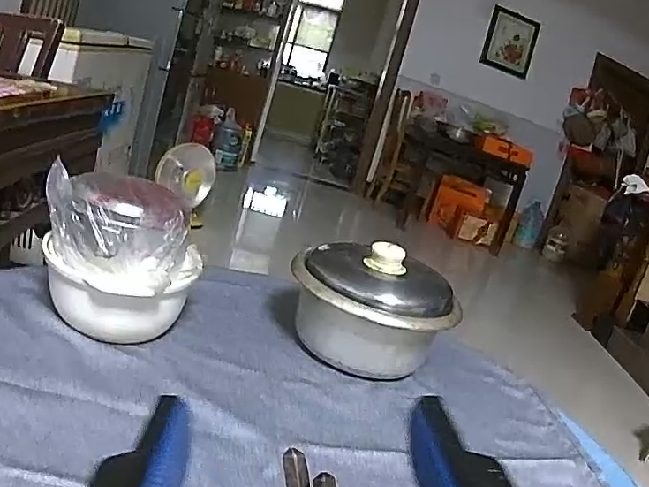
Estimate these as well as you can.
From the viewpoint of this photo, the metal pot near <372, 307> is 0.595 m away.
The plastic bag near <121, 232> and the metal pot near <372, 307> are 0.280 m apart.
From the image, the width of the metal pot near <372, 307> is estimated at 0.201 m.
